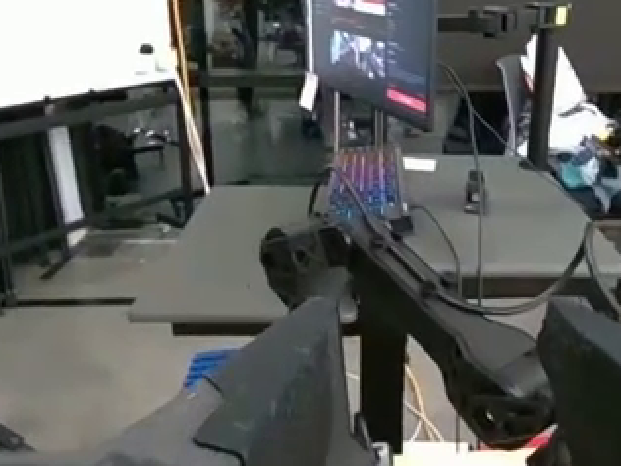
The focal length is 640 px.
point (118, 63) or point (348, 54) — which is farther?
point (118, 63)

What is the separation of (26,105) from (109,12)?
1.691 feet

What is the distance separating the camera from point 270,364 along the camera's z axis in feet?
0.26

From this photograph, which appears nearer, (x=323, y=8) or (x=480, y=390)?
(x=480, y=390)

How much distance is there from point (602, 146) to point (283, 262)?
2.31 m

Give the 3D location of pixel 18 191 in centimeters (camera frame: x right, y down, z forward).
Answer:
(-123.4, -17.9, 287.3)

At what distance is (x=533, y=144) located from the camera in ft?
4.51

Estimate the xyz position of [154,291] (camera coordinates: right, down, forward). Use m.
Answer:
(-0.249, 0.095, 1.073)

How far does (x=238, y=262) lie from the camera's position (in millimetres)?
1153

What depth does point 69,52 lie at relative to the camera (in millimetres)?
2695

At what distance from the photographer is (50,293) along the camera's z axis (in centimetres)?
297.8

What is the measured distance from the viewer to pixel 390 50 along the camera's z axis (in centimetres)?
102.7

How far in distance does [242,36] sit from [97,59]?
3.054ft

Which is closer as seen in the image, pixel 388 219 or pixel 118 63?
pixel 388 219

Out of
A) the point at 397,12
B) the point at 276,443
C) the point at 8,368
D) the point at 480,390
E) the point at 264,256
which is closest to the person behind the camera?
the point at 276,443

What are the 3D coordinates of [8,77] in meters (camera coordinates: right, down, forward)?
(-1.143, -0.597, 2.559)

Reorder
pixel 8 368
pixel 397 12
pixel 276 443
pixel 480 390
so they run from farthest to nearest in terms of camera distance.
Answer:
pixel 8 368, pixel 397 12, pixel 480 390, pixel 276 443

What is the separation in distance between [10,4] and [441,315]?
2.53 meters

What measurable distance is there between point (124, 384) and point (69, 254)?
118.3 centimetres

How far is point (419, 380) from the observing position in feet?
7.51

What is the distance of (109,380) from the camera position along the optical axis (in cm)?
238.0

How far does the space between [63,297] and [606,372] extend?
3077mm

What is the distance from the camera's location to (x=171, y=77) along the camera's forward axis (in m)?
3.02
